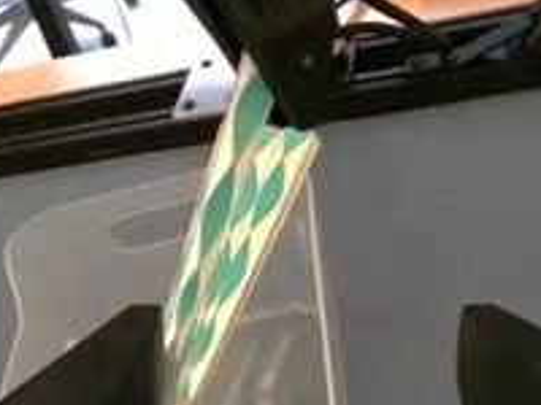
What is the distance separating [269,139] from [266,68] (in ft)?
0.290

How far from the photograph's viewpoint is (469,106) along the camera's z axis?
51.0cm

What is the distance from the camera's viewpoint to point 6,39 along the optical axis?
311.1cm

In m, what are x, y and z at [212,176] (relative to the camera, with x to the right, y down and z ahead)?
(-0.025, -0.011, 0.369)

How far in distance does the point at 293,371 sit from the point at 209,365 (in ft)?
0.220

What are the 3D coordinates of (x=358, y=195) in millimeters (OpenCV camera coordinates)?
(46, -4, 473)

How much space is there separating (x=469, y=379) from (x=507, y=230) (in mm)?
328

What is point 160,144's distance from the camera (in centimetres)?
56.8

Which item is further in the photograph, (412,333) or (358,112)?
(358,112)

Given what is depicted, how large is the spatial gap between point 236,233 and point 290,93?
8.6cm

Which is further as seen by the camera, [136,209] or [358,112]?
[358,112]

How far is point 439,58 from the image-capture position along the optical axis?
20.76 inches

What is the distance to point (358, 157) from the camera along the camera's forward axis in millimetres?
501

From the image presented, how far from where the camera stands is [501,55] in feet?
1.660

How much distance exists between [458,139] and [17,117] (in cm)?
32.6

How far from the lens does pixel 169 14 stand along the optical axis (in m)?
2.881

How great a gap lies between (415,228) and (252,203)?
0.117 m

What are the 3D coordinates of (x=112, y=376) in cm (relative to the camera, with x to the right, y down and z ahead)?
(-1.5, 1.6, 8.2)

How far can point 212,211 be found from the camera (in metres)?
0.362

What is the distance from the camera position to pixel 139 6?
302.6 cm
